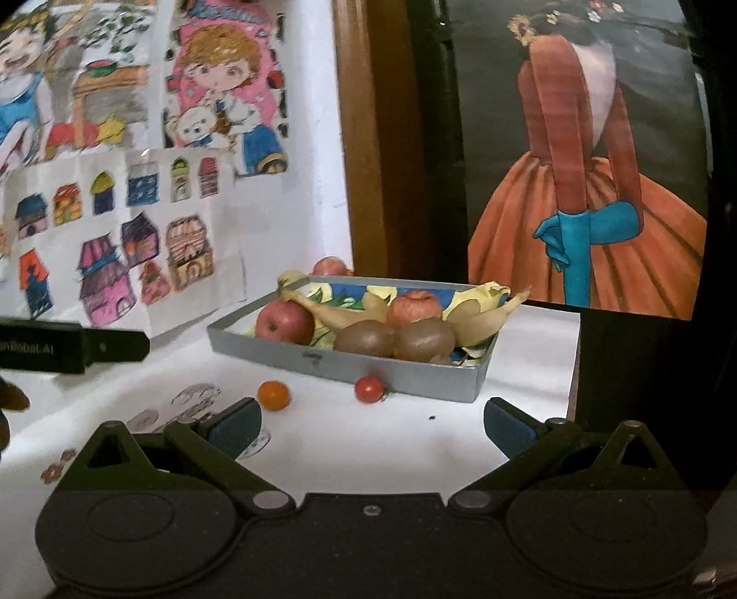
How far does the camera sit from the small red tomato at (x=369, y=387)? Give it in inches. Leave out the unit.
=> 12.2
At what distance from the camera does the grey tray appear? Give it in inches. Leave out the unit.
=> 11.5
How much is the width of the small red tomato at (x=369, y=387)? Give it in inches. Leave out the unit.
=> 1.1
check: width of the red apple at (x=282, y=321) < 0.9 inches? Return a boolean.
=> false
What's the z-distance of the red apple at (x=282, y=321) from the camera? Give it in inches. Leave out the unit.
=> 14.7
